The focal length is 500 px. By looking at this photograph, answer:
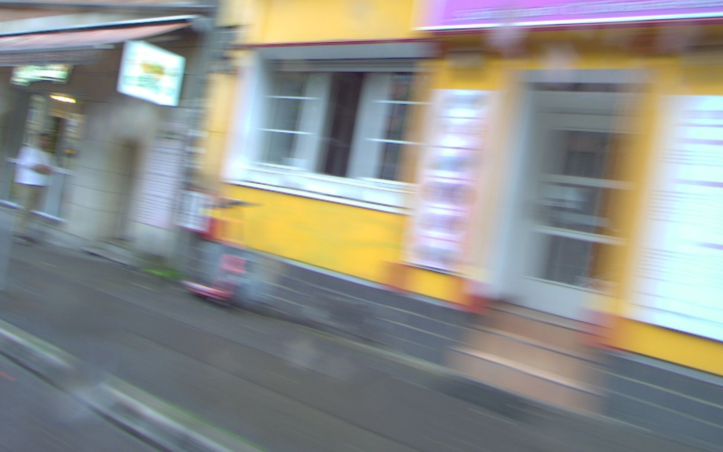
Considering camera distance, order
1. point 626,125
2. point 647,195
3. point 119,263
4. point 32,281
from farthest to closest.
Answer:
point 119,263
point 32,281
point 626,125
point 647,195

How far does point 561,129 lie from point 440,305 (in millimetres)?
2405

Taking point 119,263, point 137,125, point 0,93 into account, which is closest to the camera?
point 119,263

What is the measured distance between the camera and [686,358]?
362cm

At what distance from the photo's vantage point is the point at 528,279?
219 inches

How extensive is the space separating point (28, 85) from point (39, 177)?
221 cm

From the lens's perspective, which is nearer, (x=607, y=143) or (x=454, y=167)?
(x=454, y=167)

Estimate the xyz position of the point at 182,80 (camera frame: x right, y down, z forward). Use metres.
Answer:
(-2.54, -2.00, 7.27)

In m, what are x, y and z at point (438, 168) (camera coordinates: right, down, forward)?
(0.76, -0.53, 4.86)

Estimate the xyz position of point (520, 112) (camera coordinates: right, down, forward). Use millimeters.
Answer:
(1534, -1054, 4774)

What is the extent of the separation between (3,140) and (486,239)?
10.7 metres

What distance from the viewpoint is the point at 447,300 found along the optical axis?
15.4 feet

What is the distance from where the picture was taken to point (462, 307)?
454cm

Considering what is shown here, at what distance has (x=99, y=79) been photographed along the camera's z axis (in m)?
8.53

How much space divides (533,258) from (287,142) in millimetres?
4067

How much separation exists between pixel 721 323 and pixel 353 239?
3.29 meters

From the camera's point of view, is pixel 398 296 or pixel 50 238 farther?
pixel 50 238

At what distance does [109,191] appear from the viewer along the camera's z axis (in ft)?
27.6

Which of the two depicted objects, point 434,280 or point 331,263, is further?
point 331,263

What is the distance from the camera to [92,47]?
7044 mm

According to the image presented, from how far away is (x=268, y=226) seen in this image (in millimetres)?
6062

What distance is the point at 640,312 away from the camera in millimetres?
3829

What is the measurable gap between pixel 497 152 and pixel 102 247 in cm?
683
